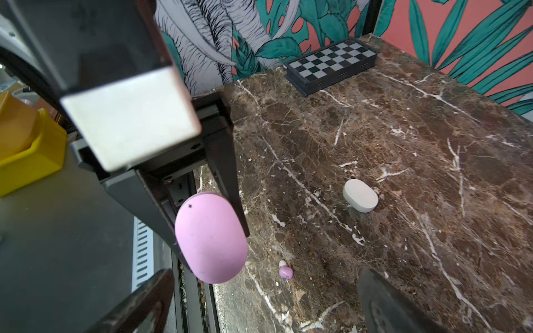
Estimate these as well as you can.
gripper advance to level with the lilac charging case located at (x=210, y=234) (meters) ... 0.03
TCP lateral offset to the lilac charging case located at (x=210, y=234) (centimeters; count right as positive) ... -3
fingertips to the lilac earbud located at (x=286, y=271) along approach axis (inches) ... 5
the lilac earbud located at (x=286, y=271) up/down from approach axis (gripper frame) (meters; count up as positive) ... -0.17
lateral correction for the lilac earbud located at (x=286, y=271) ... right
